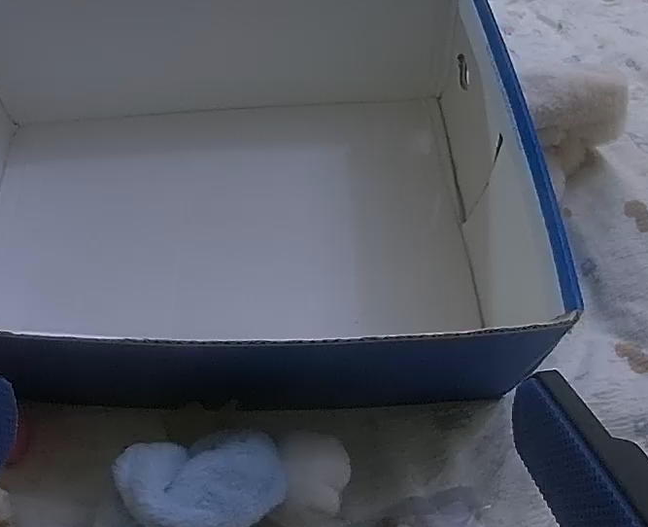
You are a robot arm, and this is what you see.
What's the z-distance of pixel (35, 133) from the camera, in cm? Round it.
roughly 41 cm
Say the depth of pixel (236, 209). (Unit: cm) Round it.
roughly 37 cm
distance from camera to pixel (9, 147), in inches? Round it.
roughly 16 in
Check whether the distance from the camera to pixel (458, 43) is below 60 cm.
yep
